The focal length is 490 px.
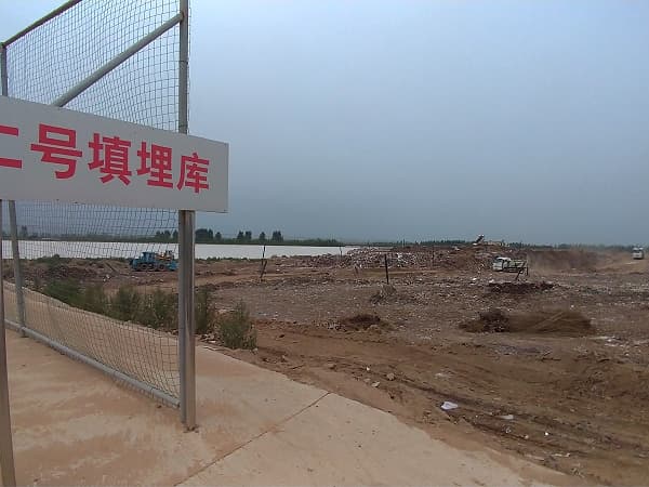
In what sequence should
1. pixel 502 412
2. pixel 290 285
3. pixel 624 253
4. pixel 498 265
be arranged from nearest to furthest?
pixel 502 412, pixel 290 285, pixel 498 265, pixel 624 253

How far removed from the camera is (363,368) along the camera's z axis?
6.78 metres

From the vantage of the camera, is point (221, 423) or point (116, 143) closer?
point (116, 143)

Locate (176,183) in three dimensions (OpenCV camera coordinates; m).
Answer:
(-0.94, -0.38, 3.12)

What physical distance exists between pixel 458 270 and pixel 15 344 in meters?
31.7

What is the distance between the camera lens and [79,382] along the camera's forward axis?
414 cm

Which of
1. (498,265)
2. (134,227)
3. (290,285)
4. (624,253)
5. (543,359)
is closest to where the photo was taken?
(134,227)

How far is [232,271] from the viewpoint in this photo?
3604cm

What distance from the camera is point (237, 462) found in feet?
10.1

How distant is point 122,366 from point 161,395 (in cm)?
96

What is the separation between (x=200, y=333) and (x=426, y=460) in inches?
192

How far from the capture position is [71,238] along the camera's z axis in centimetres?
448

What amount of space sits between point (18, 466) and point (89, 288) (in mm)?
3605

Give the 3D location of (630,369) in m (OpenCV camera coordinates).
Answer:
(4.40, 1.82, 7.24)

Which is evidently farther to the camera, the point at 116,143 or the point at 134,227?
the point at 134,227

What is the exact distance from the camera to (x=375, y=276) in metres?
28.5

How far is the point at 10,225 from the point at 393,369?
5136 mm

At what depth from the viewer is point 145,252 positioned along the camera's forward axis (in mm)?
4029

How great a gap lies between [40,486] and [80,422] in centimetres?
82

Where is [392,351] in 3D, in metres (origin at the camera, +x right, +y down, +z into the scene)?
(1.16, 1.85, 8.50)

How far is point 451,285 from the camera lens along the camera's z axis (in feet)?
69.0

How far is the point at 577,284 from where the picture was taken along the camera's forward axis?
20.5m
